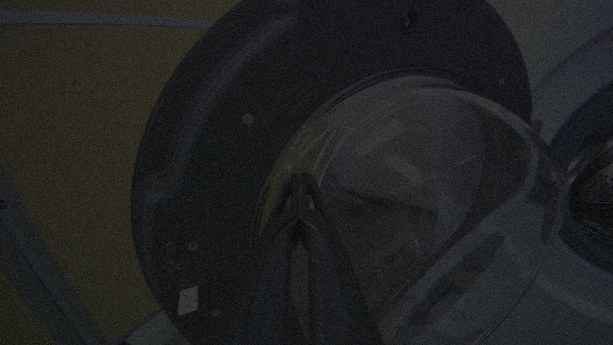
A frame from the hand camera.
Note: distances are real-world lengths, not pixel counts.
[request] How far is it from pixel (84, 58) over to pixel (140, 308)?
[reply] 65.2 centimetres
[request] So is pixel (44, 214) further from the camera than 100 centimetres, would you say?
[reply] no
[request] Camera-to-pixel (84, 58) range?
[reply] 45.8 centimetres
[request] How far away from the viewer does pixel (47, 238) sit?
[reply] 46.2 centimetres
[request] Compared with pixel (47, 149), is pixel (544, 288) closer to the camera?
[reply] yes
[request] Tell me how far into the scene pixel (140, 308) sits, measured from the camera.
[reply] 63.9 centimetres
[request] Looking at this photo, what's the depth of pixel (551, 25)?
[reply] 26.8 centimetres
